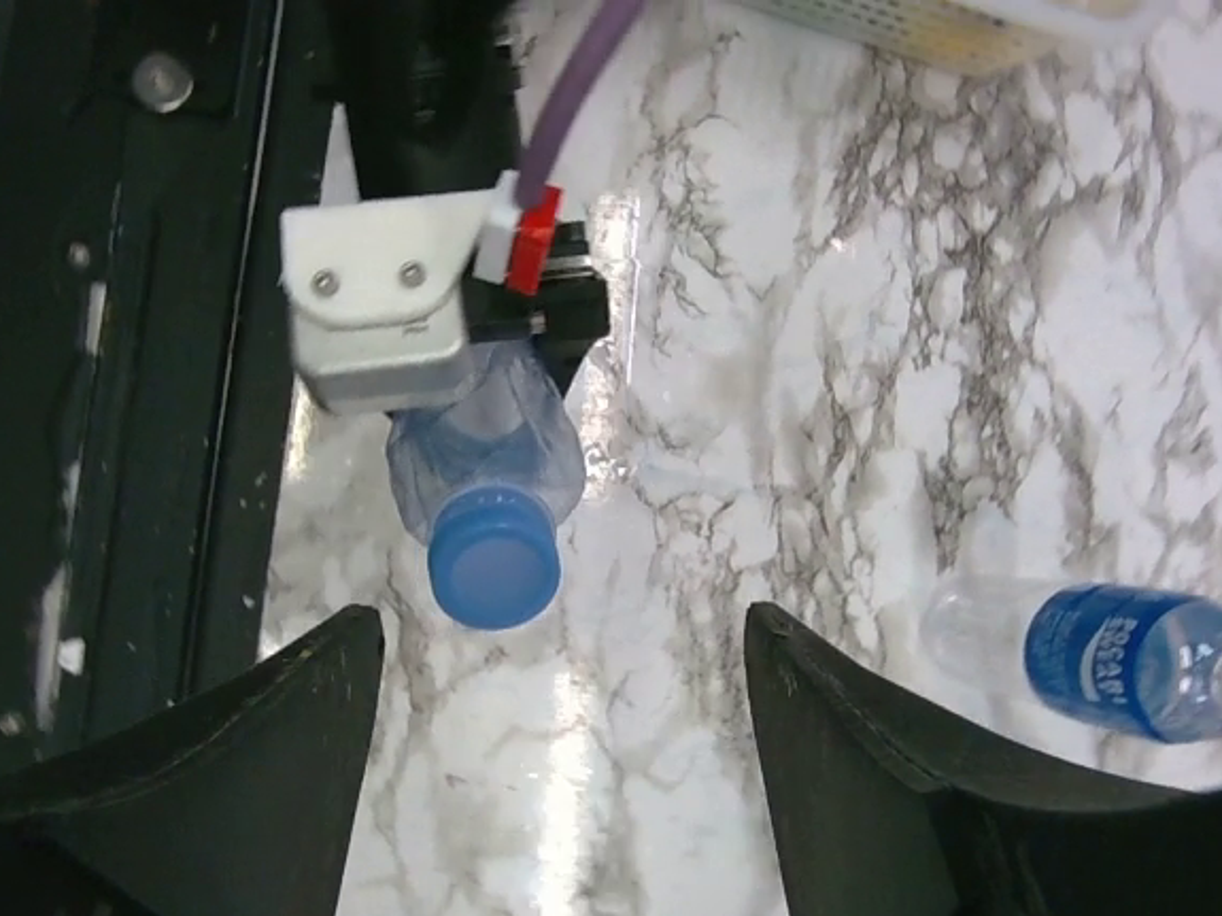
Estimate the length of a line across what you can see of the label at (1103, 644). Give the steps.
Actual span: about 6.0 cm
Endpoints: (1088, 721), (1115, 585)
Span in pixels = sqrt((1115 - 1088)^2 + (721 - 585)^2) = 139 px
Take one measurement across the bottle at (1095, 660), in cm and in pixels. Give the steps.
Actual span: about 6.0 cm
Endpoints: (1087, 722), (1107, 585)
Span in pixels = sqrt((1107 - 1087)^2 + (722 - 585)^2) = 138 px
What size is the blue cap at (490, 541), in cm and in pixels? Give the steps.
Actual span: about 3.5 cm
Endpoints: (482, 488), (503, 627)
Span in pixels = sqrt((503 - 482)^2 + (627 - 488)^2) = 141 px
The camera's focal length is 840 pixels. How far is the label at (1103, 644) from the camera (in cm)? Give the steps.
Depth = focal length * actual span / span in pixels = 840 * 6.0 / 139 = 36.3 cm
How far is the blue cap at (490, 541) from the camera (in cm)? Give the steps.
Depth = focal length * actual span / span in pixels = 840 * 3.5 / 141 = 20.9 cm
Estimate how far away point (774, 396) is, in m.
0.480
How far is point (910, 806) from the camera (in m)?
0.070
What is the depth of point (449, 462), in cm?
23.5
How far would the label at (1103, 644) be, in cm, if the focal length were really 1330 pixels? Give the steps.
Depth = focal length * actual span / span in pixels = 1330 * 6.0 / 139 = 57.4 cm
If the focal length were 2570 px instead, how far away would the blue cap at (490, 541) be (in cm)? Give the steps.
Depth = focal length * actual span / span in pixels = 2570 * 3.5 / 141 = 63.8 cm
